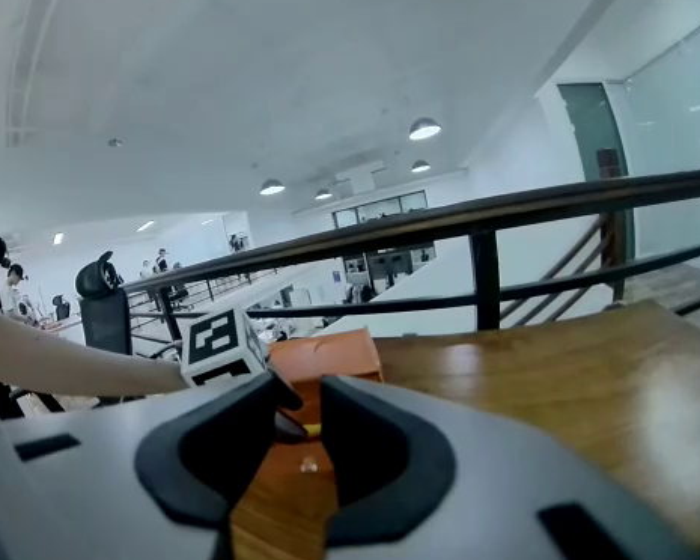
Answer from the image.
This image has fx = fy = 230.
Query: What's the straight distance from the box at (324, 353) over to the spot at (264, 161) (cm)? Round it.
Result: Looks like 512 centimetres.
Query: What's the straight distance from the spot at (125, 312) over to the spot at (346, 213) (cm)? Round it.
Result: Looks like 665 centimetres.
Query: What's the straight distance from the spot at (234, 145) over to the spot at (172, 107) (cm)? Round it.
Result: Looks like 146 centimetres.
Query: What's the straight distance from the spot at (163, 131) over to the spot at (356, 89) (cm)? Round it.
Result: Looks like 312 centimetres.
